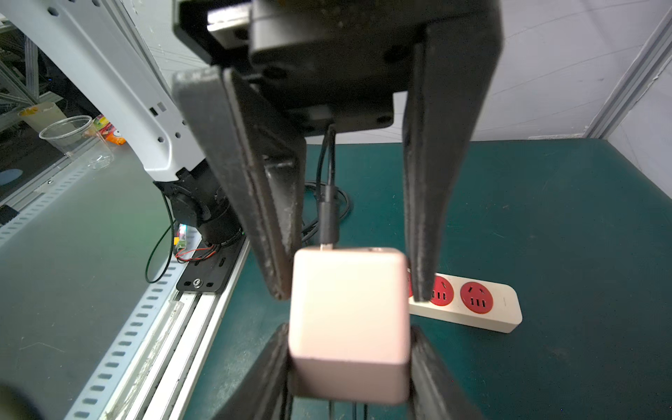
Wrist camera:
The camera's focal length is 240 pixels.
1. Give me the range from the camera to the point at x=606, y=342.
29.0 centimetres.
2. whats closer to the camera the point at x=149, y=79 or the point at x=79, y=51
The point at x=79, y=51.
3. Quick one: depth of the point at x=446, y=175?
7.6 centimetres.
